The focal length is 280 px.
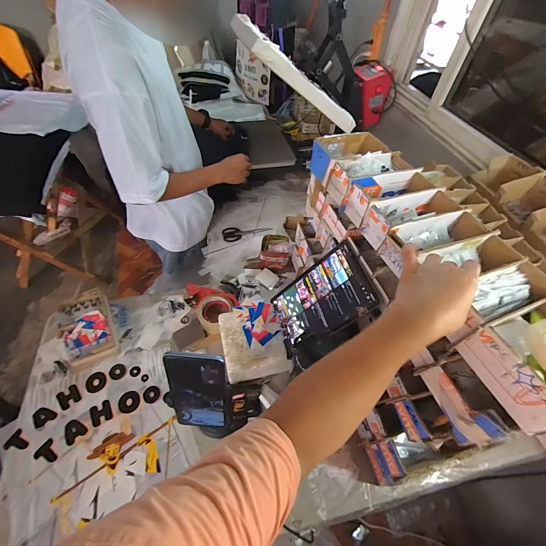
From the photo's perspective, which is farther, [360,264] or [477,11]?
[477,11]

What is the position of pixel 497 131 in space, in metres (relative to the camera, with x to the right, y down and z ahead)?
(0.773, -0.486, 0.969)

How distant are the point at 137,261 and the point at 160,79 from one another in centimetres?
154.4

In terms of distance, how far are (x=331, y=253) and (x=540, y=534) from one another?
1.161 m

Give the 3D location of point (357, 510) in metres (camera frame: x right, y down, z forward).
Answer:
(0.169, 0.473, 0.560)

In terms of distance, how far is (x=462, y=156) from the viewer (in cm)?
95.4

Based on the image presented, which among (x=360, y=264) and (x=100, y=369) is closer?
(x=360, y=264)

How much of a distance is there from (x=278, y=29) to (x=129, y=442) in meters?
1.937

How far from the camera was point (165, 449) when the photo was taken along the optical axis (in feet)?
1.989

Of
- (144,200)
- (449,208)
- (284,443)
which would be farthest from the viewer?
(144,200)

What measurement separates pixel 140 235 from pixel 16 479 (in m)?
0.658

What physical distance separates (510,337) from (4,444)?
0.947 meters

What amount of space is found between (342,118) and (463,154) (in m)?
0.442

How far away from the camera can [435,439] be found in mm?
428

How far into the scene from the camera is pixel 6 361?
4.682ft

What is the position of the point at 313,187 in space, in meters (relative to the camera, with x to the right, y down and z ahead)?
(0.102, -0.214, 0.703)

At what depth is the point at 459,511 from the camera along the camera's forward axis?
1.134 m

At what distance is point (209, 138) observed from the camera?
1.153 metres

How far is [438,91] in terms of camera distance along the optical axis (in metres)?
0.988

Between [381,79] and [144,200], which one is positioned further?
[381,79]

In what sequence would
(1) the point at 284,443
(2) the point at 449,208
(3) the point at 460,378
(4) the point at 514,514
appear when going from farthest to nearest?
(4) the point at 514,514 → (2) the point at 449,208 → (3) the point at 460,378 → (1) the point at 284,443

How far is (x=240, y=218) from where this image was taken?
3.703 feet

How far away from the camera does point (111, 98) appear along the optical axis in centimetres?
51.5
